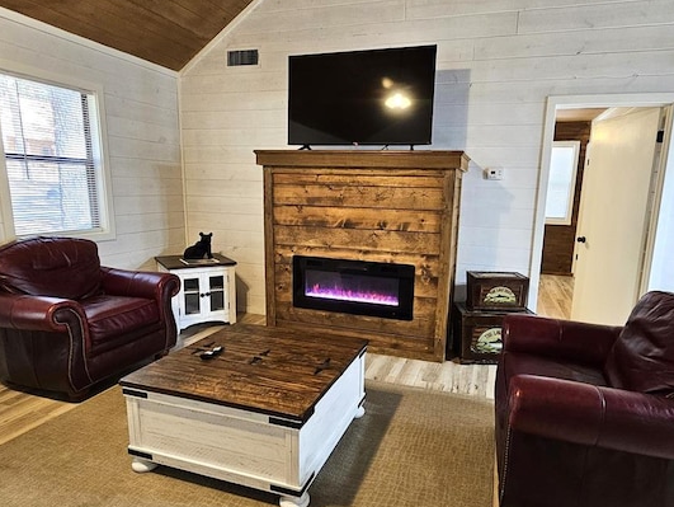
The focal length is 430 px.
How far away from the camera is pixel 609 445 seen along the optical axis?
140 cm

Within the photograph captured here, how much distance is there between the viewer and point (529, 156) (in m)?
3.47

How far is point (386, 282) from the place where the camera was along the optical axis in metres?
3.51

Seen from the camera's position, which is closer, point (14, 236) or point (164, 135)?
point (14, 236)

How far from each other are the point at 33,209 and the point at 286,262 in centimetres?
190

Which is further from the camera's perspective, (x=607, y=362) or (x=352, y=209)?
(x=352, y=209)

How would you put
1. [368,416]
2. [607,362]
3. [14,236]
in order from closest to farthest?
1. [607,362]
2. [368,416]
3. [14,236]

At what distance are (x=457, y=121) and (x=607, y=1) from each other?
1.31 metres

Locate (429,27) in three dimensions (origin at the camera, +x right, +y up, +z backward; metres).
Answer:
(0.77, 1.86, -3.61)

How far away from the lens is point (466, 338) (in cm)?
331

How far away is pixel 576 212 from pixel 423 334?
4955mm

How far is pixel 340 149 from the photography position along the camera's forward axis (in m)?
3.86

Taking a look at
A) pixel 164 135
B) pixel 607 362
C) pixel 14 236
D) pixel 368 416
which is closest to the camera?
pixel 607 362

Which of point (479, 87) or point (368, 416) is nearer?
point (368, 416)

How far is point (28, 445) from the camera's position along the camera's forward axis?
225 centimetres

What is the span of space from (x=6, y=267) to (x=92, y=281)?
57 centimetres

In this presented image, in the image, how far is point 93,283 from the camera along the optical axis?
3350mm

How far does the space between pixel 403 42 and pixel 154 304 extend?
114 inches

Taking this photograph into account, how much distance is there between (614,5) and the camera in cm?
312

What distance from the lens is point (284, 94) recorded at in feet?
13.7

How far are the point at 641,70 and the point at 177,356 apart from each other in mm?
3710

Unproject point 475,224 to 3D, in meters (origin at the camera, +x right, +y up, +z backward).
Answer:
(1.20, 0.25, -3.68)

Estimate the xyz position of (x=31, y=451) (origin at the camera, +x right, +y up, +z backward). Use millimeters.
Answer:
(-1510, -984, -2197)
